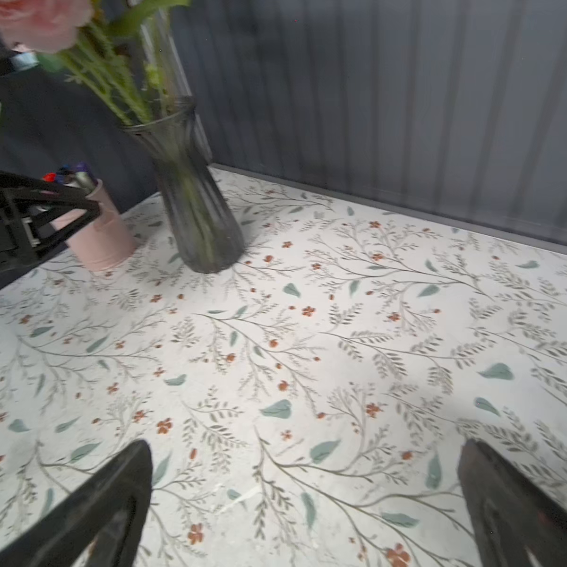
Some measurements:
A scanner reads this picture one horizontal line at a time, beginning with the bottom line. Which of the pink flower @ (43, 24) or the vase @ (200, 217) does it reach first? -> the vase
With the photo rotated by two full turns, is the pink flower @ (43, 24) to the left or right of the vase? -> left
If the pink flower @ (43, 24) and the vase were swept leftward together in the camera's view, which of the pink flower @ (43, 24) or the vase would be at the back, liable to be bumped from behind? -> the vase
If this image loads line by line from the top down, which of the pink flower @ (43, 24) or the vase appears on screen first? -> the pink flower
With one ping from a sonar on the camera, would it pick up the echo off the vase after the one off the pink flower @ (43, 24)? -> yes
